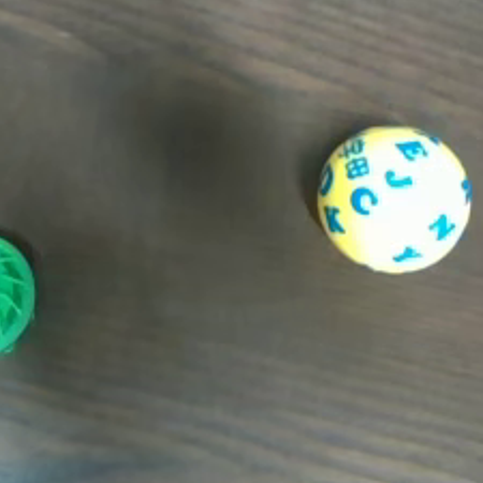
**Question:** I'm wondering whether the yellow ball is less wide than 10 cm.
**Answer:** yes

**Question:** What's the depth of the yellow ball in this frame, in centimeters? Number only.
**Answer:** 28.4

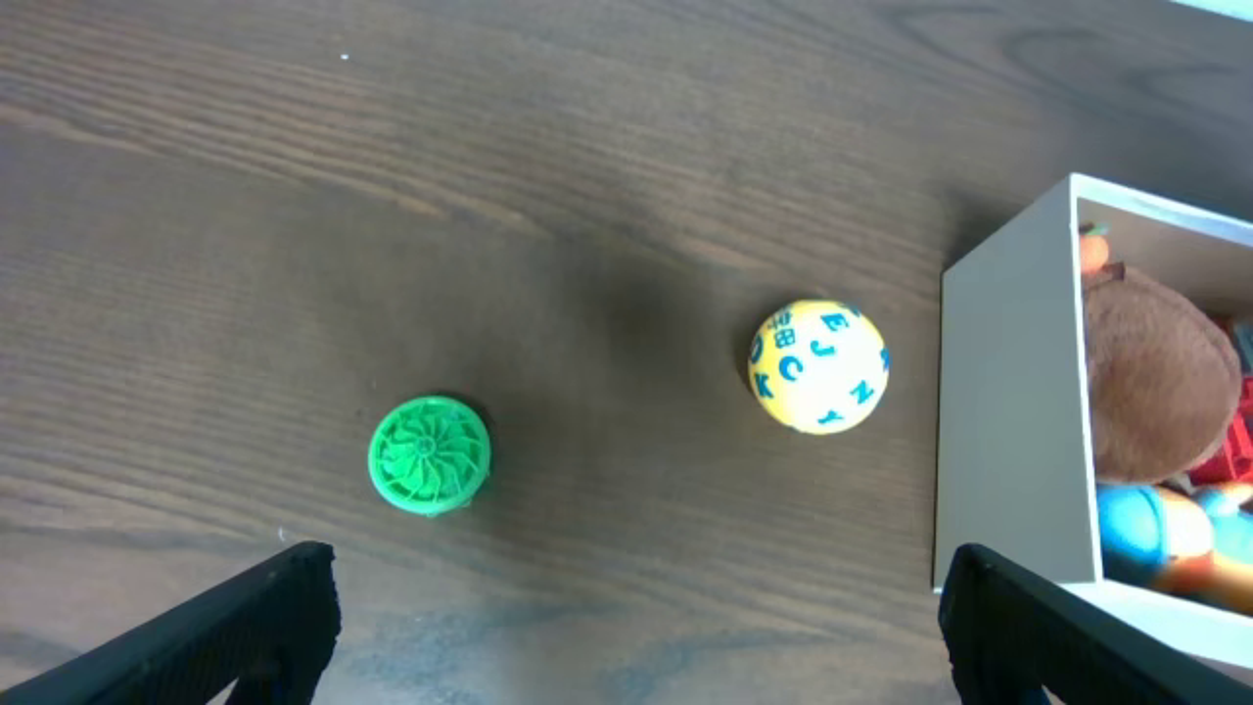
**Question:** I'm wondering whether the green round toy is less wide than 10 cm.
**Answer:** yes

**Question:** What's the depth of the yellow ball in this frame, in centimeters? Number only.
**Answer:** 28.3

